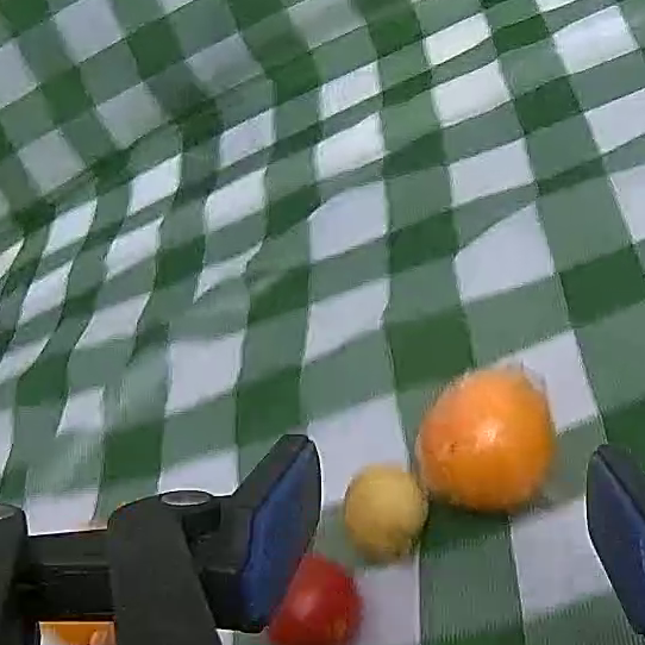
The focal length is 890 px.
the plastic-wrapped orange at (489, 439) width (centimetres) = 4
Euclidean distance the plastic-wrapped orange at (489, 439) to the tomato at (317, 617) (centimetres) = 7
